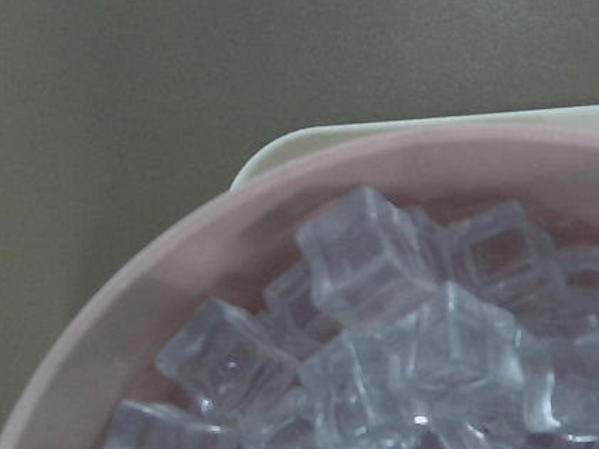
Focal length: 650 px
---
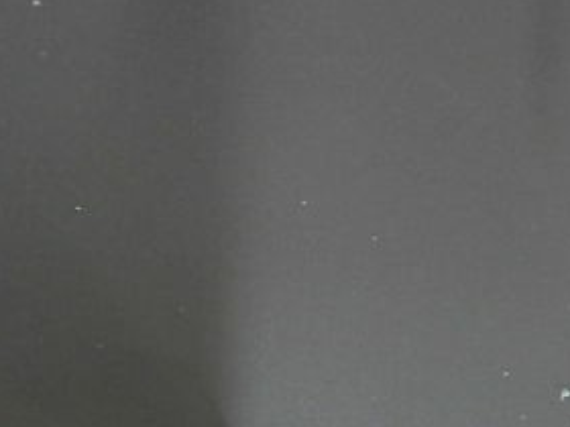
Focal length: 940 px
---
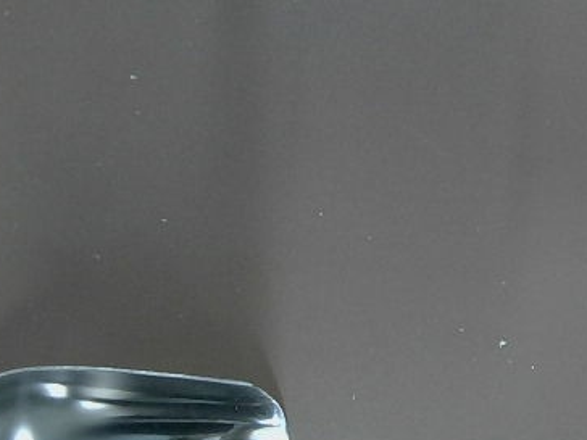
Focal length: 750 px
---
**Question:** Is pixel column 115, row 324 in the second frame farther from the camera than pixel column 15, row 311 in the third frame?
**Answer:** no

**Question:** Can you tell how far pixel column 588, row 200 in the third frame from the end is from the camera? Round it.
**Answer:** around 14 cm

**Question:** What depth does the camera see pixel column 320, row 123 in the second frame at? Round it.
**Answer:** around 29 cm

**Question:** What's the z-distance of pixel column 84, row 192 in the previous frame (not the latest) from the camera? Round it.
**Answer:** around 29 cm

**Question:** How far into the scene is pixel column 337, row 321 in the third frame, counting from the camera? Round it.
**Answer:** around 33 cm

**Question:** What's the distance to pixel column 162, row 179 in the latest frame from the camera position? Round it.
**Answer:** around 34 cm

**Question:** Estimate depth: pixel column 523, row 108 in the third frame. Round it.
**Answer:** around 33 cm

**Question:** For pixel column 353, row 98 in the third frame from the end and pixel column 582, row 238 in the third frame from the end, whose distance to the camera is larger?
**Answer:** pixel column 353, row 98 in the third frame from the end

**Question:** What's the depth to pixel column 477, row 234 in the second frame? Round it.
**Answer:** around 29 cm

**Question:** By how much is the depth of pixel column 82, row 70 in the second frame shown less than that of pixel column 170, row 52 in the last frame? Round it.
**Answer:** 5 cm

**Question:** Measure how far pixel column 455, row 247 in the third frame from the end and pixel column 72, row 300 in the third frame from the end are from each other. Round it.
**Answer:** around 15 cm

